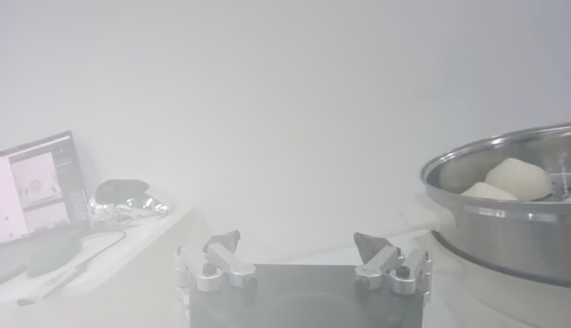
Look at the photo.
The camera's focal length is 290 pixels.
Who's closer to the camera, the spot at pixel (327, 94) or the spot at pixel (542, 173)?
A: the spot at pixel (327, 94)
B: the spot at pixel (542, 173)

B

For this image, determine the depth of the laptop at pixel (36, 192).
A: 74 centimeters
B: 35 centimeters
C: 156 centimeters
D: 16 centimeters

A

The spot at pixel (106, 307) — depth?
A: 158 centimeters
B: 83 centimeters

B

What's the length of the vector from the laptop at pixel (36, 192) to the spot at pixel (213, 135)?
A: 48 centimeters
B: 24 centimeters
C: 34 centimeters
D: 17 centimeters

A

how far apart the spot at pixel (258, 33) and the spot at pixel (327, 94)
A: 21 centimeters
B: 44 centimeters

A

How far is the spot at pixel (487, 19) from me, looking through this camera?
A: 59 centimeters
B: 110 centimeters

A

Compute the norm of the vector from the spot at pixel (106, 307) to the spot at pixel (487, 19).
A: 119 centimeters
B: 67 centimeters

A

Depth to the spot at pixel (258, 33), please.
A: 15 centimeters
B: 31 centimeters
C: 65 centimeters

C

